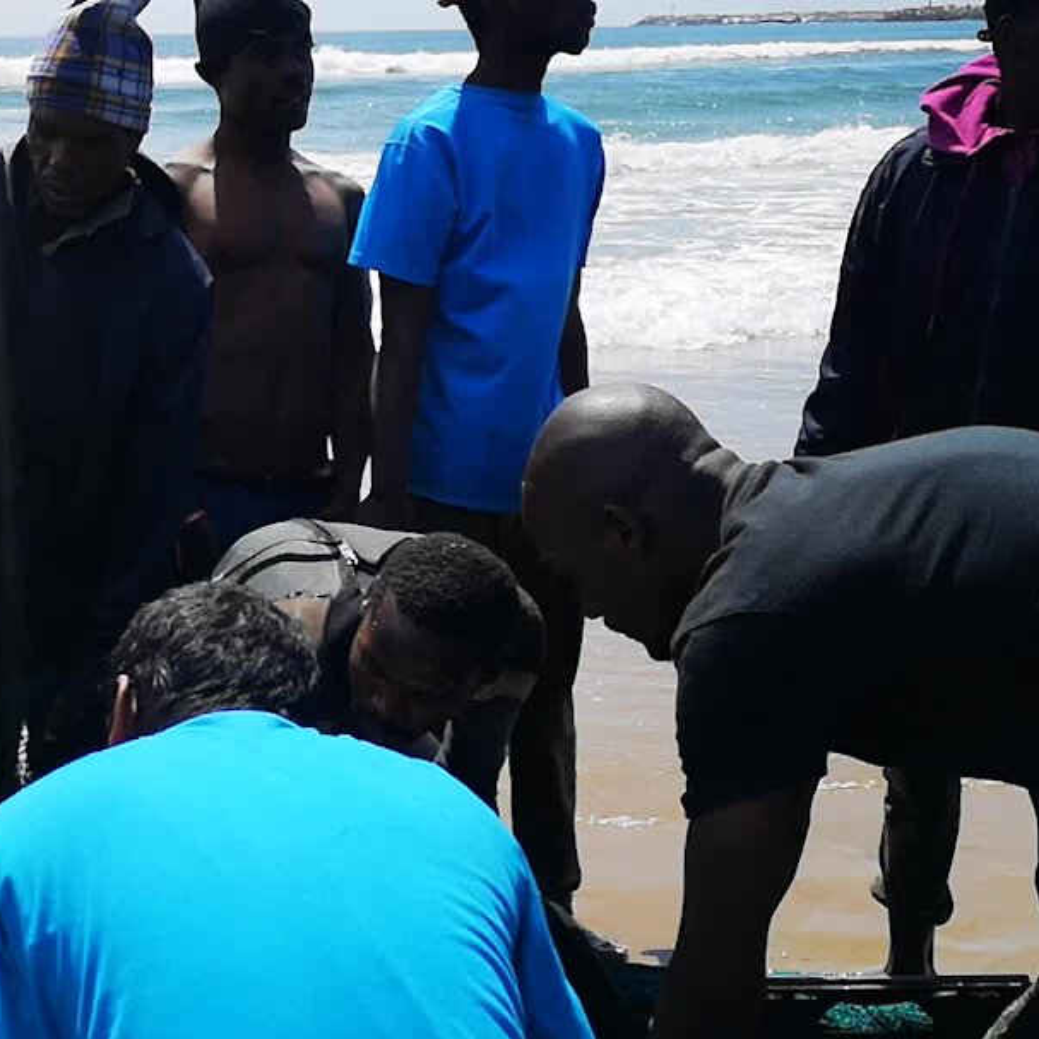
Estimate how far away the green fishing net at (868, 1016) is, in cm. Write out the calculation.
Edge pixels: (817, 1021), (933, 1021)
Real size ~ 19.1 cm
Size in the image = 933 - 817 = 116 px
Focal length ~ 2100 px
Depth = focal length * real size / size in the image = 2100 * 19.1 / 116 = 345.8 cm
